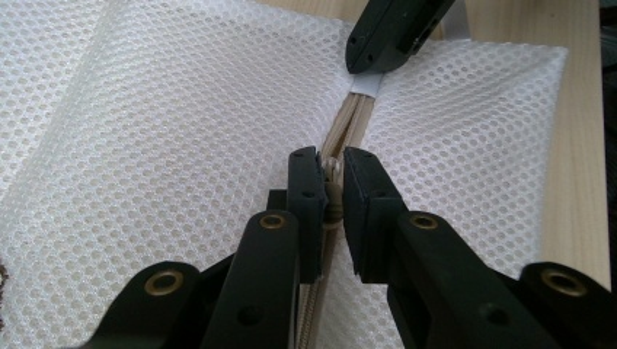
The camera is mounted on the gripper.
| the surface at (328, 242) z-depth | 11 cm |
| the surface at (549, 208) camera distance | 13 cm |
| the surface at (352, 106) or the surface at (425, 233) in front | The surface at (425, 233) |
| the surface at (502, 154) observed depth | 14 cm |
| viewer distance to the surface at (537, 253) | 12 cm |
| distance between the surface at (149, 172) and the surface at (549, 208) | 16 cm |
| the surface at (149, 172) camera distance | 12 cm |
